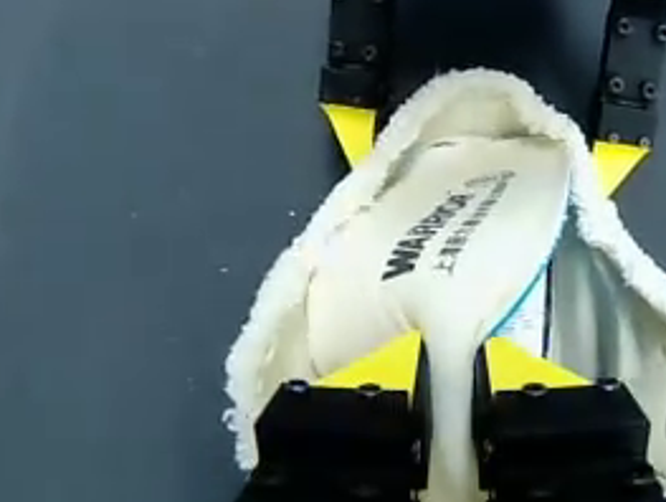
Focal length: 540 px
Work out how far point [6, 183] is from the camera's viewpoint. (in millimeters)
245

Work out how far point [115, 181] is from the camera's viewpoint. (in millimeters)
232

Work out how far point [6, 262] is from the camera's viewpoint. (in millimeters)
234

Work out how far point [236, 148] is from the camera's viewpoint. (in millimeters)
225

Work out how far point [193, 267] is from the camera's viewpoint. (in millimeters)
216

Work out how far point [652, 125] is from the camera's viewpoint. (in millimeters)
151

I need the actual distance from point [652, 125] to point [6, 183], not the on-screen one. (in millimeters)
296

